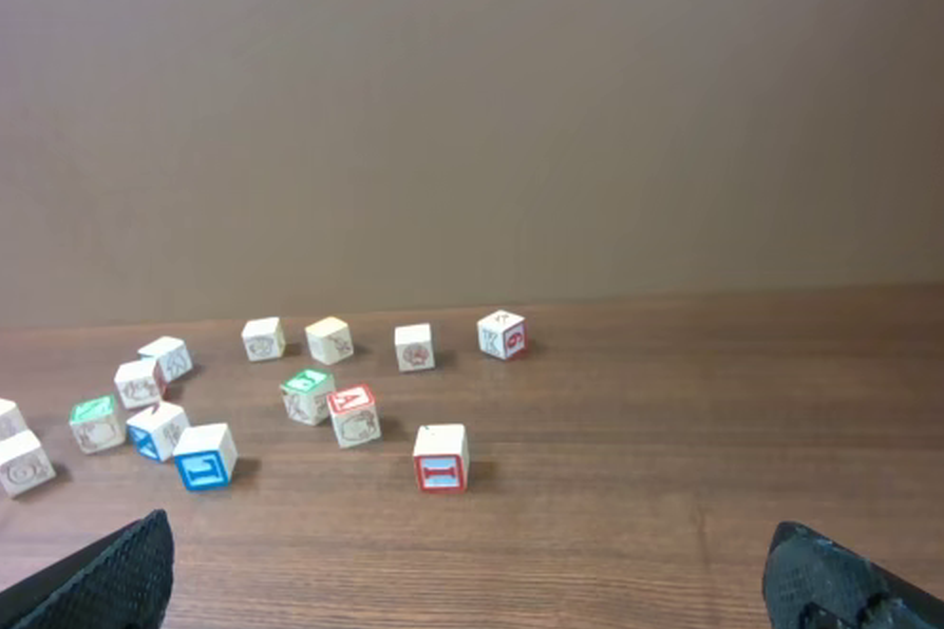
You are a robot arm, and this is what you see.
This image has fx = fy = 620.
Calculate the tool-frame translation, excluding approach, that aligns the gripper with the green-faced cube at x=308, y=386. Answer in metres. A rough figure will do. It's 0.12 m left and 0.16 m down in the gripper's frame.
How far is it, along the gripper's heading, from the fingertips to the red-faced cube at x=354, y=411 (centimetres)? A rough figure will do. Around 29 cm to go.
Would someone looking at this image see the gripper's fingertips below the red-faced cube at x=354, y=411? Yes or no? Yes.
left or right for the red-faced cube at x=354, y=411 I'd say left.
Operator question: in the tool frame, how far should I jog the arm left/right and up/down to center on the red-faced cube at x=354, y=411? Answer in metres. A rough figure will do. Aligning the claw with the red-faced cube at x=354, y=411 in the gripper frame takes 0.08 m left and 0.16 m down.
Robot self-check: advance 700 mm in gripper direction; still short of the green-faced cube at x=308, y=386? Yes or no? no
